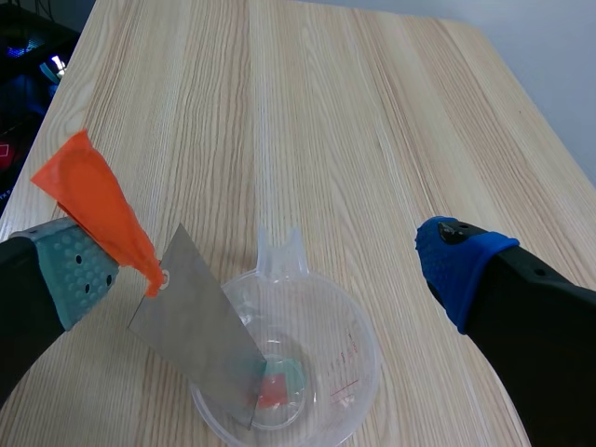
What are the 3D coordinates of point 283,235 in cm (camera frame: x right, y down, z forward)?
(-1.7, 1.2, 31.8)

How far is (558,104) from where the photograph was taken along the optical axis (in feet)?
2.064

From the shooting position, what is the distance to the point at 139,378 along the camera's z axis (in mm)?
237

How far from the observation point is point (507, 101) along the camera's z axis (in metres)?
0.497

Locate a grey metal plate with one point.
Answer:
(200, 340)

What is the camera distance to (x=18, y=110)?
987mm

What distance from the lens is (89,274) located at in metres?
0.094

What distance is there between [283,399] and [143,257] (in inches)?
7.15

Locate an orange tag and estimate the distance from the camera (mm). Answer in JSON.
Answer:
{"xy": [94, 199], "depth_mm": 88}

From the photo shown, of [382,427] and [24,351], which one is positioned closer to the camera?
[24,351]

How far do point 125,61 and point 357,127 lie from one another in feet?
0.915

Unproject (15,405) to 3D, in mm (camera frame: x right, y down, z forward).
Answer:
(-175, 112, 219)

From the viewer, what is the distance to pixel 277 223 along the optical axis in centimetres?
32.4

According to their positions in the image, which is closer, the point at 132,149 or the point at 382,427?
the point at 382,427

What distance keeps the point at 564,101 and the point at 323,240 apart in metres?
0.572

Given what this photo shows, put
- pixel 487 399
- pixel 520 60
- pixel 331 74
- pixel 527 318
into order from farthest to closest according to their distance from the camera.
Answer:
pixel 520 60, pixel 331 74, pixel 487 399, pixel 527 318

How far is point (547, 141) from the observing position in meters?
0.460

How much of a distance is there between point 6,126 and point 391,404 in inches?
45.75

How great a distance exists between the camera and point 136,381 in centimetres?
23.5
